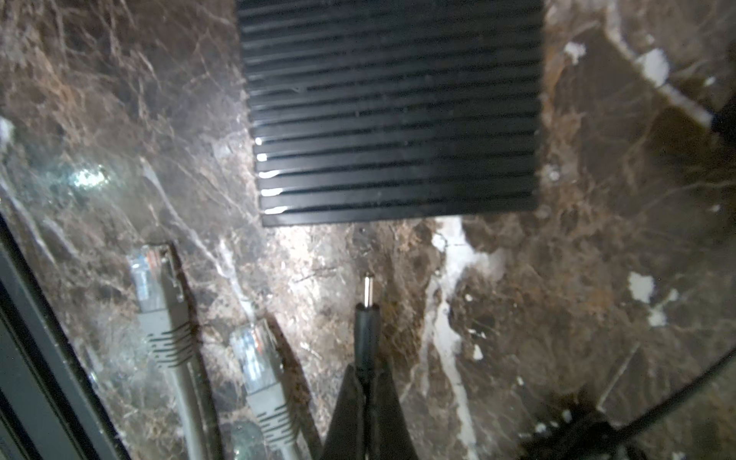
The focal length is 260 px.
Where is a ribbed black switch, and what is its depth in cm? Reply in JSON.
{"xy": [394, 111], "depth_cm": 8.1}
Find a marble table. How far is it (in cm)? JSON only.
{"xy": [558, 279], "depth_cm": 8.8}
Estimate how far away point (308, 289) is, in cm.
9.6
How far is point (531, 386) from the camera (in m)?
0.096
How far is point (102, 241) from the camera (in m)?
0.099
